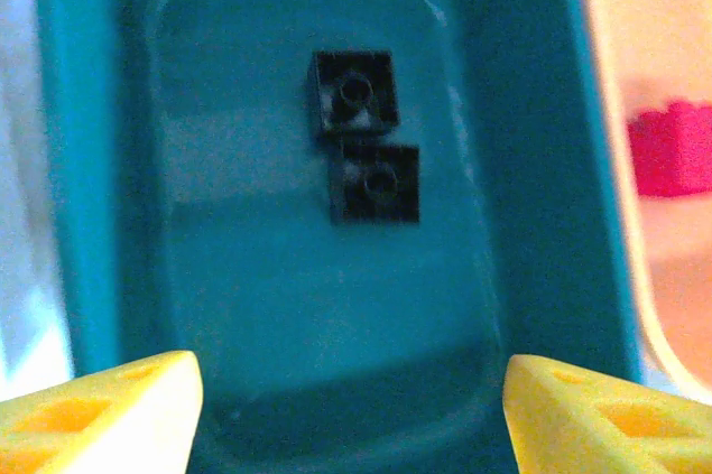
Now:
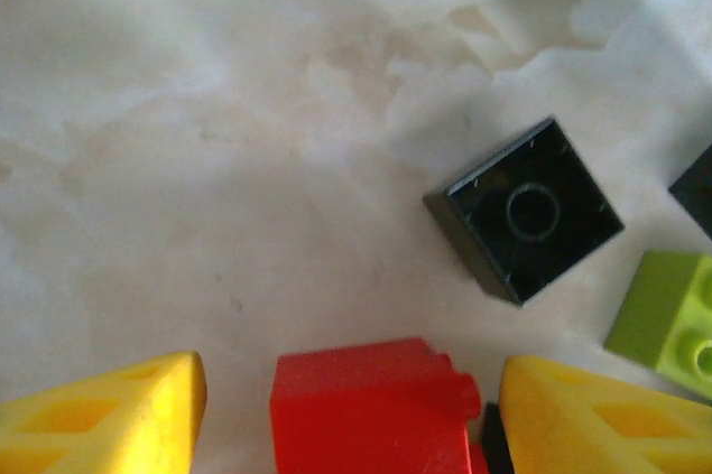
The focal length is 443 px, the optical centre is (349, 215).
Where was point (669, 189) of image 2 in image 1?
out of view
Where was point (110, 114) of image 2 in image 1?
out of view
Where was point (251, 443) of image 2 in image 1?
out of view
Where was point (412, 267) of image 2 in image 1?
out of view
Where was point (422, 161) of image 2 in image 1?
out of view
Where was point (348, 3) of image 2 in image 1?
out of view
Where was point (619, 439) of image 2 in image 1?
on the gripper
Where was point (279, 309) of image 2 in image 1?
out of view
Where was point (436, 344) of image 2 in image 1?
out of view
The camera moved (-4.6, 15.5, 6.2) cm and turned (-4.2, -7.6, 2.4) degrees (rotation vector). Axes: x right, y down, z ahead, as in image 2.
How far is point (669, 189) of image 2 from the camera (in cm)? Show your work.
Same point in image 1: out of view, so can't triangulate
Depth by eye ≈ 12.6 cm
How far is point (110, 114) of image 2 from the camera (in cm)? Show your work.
Same point in image 1: out of view, so can't triangulate
Depth by eye ≈ 11.2 cm
